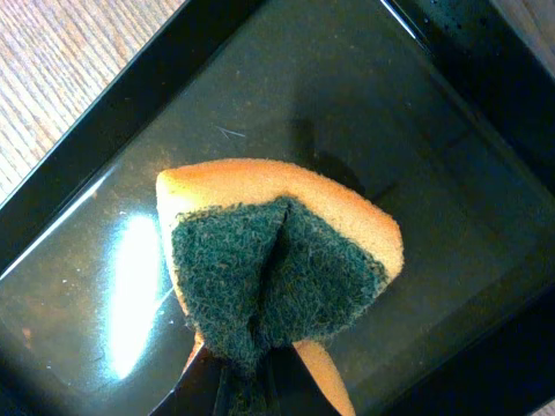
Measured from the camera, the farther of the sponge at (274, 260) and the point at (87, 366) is the point at (87, 366).
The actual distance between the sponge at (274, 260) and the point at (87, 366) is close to 16 centimeters.
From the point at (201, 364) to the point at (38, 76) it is 16 centimeters.
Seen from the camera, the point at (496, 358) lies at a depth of 17 centimeters.
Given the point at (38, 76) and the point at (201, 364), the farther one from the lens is the point at (38, 76).
